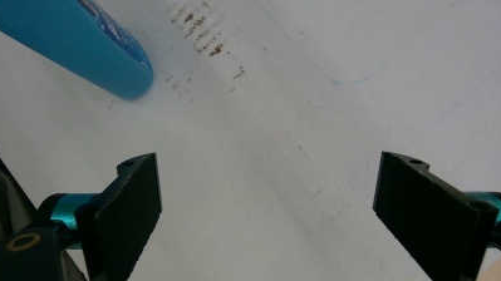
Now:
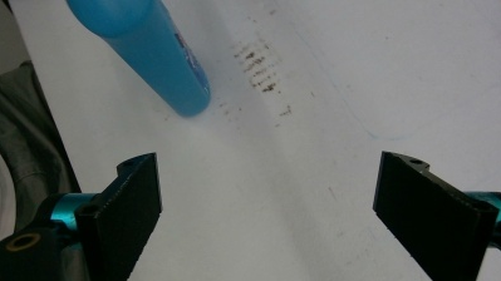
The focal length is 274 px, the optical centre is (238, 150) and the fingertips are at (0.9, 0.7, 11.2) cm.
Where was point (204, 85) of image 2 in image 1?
[142, 61]
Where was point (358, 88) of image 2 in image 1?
[312, 33]
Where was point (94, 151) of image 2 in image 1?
[38, 157]
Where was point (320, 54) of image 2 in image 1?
[266, 2]
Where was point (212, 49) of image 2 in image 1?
[145, 18]
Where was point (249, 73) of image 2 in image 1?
[191, 38]
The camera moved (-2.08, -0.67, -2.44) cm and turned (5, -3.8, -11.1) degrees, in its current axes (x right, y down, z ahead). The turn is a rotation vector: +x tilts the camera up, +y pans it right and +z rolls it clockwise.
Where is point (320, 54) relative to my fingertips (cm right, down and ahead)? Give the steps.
Match in image 1: (266, 2)
Lens distortion: small
With the camera's turn undone = (266, 2) rotated by (-5, 3.8, 11.1) degrees = (308, 39)
Shift in y = 39 - 54 = -15 px
Pixels from centre = 39 - 150 = -111 px
Depth = (focal length * move down - pixels from centre * move ahead) / shift = (274 * (-0.67) - (-111) * (-2.44)) / (-15) = (-183.58 - 270.84) / (-15) = -454.42 / (-15) = 30.3 cm
Right of the camera: about 9.2 cm
Down from the camera: about -10.7 cm
Offset = (right, down, depth) - fingertips = (9.2, -10.7, 30.3) - (0.9, 0.7, 11.2) = (8.3, -11.4, 19.1) cm
Would the fingertips close on that exact spot? no
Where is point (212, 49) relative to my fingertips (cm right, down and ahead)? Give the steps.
Match in image 1: (145, 18)
Lens distortion: small
With the camera's turn undone = (145, 18) rotated by (-5, 3.8, 11.1) degrees = (191, 35)
Shift in x = 191 - 212 = -21 px
Pixels from centre = 191 - 238 = -47 px
Depth = (focal length * move right - pixels from centre * move ahead) / shift = (274 * (-2.08) - (-47) * (-2.44)) / (-21) = (-569.92 - 114.68) / (-21) = -684.6 / (-21) = 32.6 cm
Right of the camera = (x - centre x) * depth / focal length = (212 - 238) * 32.6 / 274 = -3.1 cm
Down from the camera = (y - centre y) * depth / focal length = (49 - 150) * 32.6 / 274 = -12.0 cm
Offset = (right, down, depth) - fingertips = (-3.1, -12.0, 32.6) - (0.9, 0.7, 11.2) = (-4.0, -12.7, 21.4) cm
Would the fingertips close on that exact spot? no
